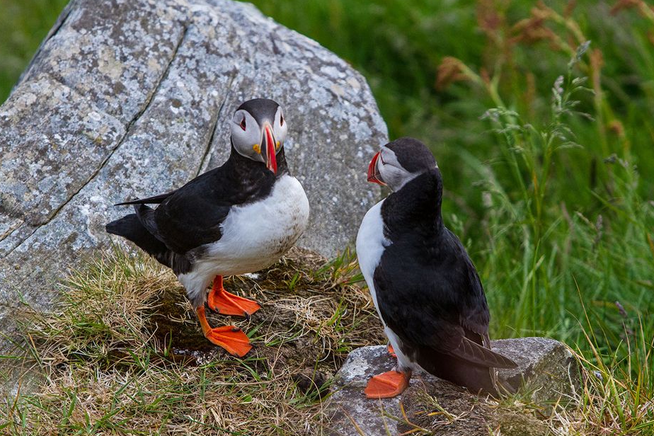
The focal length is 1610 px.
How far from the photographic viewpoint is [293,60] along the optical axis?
34.1 ft

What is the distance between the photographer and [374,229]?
7.03 metres

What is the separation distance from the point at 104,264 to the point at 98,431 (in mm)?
1851

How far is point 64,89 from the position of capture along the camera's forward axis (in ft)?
30.3

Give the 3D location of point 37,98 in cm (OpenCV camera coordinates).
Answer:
(-163, -68, 911)

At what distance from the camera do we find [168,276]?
8.26 meters

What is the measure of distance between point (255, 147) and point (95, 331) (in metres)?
1.28

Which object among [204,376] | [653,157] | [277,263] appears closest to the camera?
[204,376]

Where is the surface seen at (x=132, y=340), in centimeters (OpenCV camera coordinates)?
(-90, 57, 751)

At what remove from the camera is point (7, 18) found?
686 inches

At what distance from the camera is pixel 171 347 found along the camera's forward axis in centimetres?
765

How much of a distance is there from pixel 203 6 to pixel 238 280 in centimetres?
278

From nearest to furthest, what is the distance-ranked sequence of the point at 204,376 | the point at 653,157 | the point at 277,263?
the point at 204,376
the point at 277,263
the point at 653,157

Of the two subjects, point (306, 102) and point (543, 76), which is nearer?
point (306, 102)

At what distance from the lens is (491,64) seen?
1382cm

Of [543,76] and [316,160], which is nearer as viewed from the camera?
[316,160]

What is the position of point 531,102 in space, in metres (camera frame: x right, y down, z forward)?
(1.54, -0.87, 12.13)

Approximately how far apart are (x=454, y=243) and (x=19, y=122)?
292 centimetres

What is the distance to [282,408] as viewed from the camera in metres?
7.05

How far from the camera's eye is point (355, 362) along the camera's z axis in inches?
296

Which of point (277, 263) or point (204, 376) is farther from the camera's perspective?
point (277, 263)

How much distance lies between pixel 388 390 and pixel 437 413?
496 millimetres

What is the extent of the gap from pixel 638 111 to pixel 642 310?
182 inches
